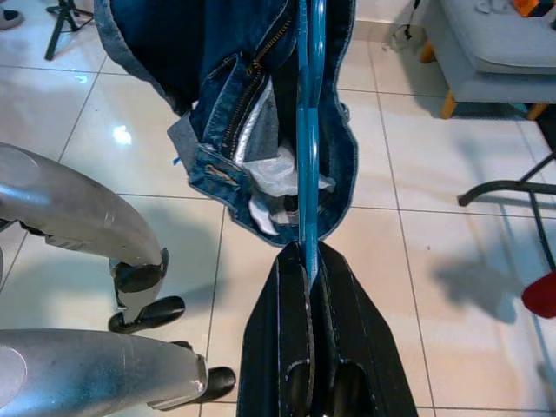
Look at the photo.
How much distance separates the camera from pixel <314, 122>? 0.106 meters
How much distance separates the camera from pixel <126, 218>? 0.488 meters
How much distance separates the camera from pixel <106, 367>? 0.356 meters
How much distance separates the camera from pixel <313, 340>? 0.069 meters
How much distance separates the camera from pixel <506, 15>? 1.033 meters
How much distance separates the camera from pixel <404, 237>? 1.019 meters
